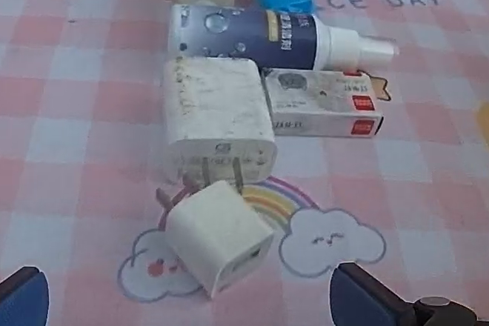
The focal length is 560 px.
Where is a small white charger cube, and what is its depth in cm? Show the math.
Pixel: (219, 236)
Endpoints: (177, 258), (246, 201)
Size in pixels = √((246 − 177)² + (258 − 201)²) = 89 px
True size ≈ 3.1 cm
Distance from the camera = focal length × true size ÷ size in pixels = 560 × 3.1 ÷ 89 = 19.5 cm
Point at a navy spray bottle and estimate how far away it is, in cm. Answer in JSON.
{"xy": [264, 35], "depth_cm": 25.5}
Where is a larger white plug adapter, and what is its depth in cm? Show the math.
Pixel: (218, 119)
Endpoints: (165, 121), (270, 117)
Size in pixels = √((270 − 165)² + (121 − 117)²) = 105 px
True size ≈ 4.3 cm
Distance from the camera = focal length × true size ÷ size in pixels = 560 × 4.3 ÷ 105 = 22.9 cm
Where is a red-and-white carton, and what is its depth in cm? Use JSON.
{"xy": [324, 112], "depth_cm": 24.5}
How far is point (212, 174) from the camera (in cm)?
22.2
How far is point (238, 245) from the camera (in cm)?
18.1
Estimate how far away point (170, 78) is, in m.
0.234
